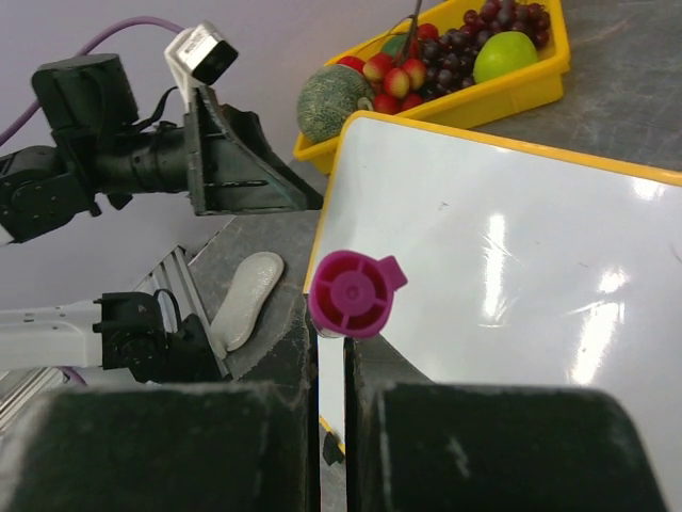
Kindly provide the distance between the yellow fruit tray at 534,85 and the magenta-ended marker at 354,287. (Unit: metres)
about 0.482 metres
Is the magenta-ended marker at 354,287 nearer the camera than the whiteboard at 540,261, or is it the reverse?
the magenta-ended marker
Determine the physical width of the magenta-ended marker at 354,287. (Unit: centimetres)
about 1.6 centimetres
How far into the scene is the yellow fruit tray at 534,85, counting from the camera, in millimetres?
about 462 millimetres
